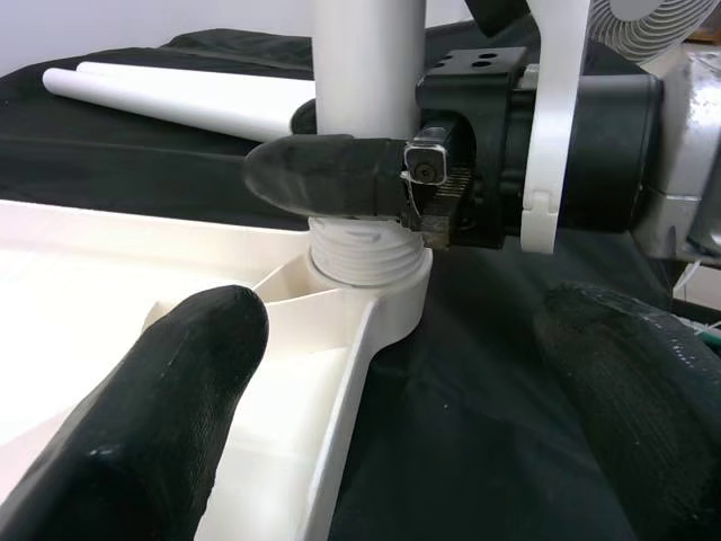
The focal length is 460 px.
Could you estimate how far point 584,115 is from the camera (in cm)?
11.7

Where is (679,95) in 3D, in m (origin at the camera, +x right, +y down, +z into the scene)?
(0.075, -0.042, 0.109)

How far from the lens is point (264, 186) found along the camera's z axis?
0.14 m

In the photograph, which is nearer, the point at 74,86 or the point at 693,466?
the point at 693,466

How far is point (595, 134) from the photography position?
0.12m

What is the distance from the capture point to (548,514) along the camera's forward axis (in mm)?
152

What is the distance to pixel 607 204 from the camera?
123 mm

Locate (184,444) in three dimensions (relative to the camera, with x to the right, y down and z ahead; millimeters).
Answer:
(-25, 24, 62)

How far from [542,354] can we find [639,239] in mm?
54

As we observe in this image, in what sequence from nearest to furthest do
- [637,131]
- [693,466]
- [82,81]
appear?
1. [693,466]
2. [637,131]
3. [82,81]

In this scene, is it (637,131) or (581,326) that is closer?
(581,326)

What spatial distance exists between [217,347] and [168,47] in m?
0.59

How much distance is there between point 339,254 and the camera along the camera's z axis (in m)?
0.17

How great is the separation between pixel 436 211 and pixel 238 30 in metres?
0.60

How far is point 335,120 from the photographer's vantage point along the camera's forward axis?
5.85 inches

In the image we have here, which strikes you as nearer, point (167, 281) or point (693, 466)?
point (693, 466)

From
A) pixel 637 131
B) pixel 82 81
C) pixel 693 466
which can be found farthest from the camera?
pixel 82 81

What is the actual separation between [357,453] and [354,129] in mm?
117

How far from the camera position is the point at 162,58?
20.65 inches

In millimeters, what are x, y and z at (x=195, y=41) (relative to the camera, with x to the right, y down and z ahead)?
(-214, -285, 564)

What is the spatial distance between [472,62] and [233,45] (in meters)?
0.52

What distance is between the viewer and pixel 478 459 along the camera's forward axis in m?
0.17

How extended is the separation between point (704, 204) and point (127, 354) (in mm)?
131
